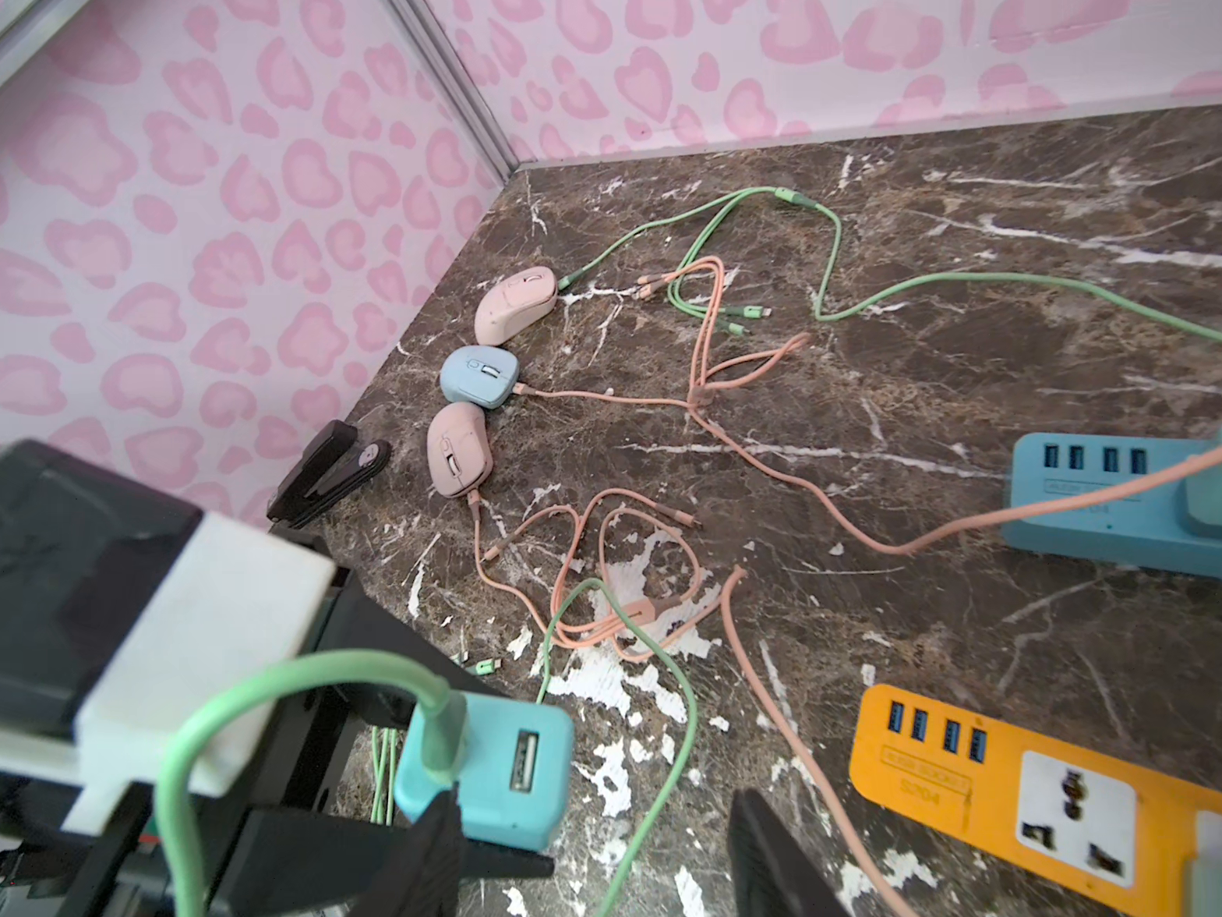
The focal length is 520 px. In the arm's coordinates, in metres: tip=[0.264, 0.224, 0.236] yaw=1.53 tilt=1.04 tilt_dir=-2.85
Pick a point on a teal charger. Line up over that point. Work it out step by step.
Teal charger: pixel (520, 735)
Spot straight below the gripper: (804, 771)
Error right in the picture ≈ -0.030 m
Error up in the picture ≈ 0.007 m
Picture right, in the arm's axes = (cos(yaw), sin(yaw)) = (cos(1.53), sin(1.53)) = (0.041, 0.999)
Picture up, in the arm's axes = (-sin(yaw), cos(yaw)) = (-0.999, 0.041)
Move = error right × picture right + error up × picture up = -0.030 × (0.041, 0.999) + 0.007 × (-0.999, 0.041) = (-0.008, -0.030) m
New position = tip + move = (0.264, 0.224) + (-0.008, -0.030) = (0.256, 0.194) m
Distance to move = √((-0.008)² + (-0.030)²) = 0.031 m
Already lined up (within 0.02 m)? 0.031 ≥ 0.02, so no
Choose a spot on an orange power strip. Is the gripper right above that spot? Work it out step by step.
Orange power strip: pixel (1092, 820)
Spot straight below the gripper: (804, 771)
Error right in the picture ≈ 0.108 m
Error up in the picture ≈ -0.015 m
Picture right, in the arm's axes = (cos(yaw), sin(yaw)) = (cos(1.53), sin(1.53)) = (0.041, 0.999)
Picture up, in the arm's axes = (-sin(yaw), cos(yaw)) = (-0.999, 0.041)
Move = error right × picture right + error up × picture up = 0.108 × (0.041, 0.999) + (-0.015) × (-0.999, 0.041) = (0.019, 0.107) m
New position = tip + move = (0.264, 0.224) + (0.019, 0.107) = (0.283, 0.331) m
Distance to move = √(0.019² + 0.107²) = 0.109 m
Lined up (within 0.02 m)? 0.109 ≥ 0.02, so no
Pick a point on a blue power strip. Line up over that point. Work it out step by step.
Blue power strip: pixel (1139, 531)
Spot straight below the gripper: (804, 771)
Error right in the picture ≈ 0.161 m
Error up in the picture ≈ 0.091 m
Picture right, in the arm's axes = (cos(yaw), sin(yaw)) = (cos(1.53), sin(1.53)) = (0.041, 0.999)
Picture up, in the arm's axes = (-sin(yaw), cos(yaw)) = (-0.999, 0.041)
Move = error right × picture right + error up × picture up = 0.161 × (0.041, 0.999) + 0.091 × (-0.999, 0.041) = (-0.084, 0.165) m
New position = tip + move = (0.264, 0.224) + (-0.084, 0.165) = (0.180, 0.389) m
Distance to move = √((-0.084)² + 0.165²) = 0.185 m
Already lined up (within 0.02 m)? 0.185 ≥ 0.02, so no
